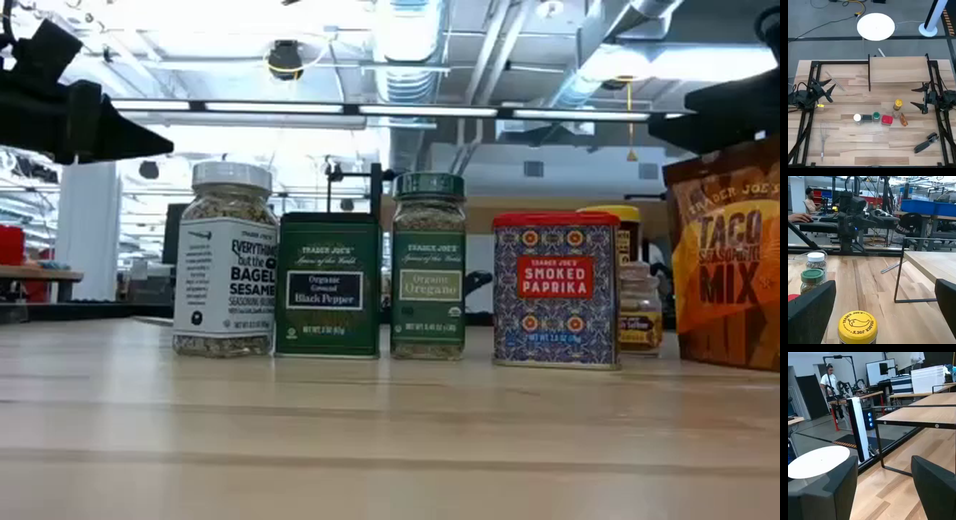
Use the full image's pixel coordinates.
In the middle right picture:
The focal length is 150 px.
find the forward offset of the yellow-capped jar at <858, 327> from the fingertips along the gripper's pointing direction
Answer in centimetres.
=> 4.5 centimeters
Check: the yellow-capped jar at <858, 327> lies to the left of the end effector? Yes or no?
=> Yes
In the wrist cam view, is the yellow-capped jar at <858, 327> up or down from where the gripper points, and by how much? Answer in centimetres.
=> 8.3 centimeters down
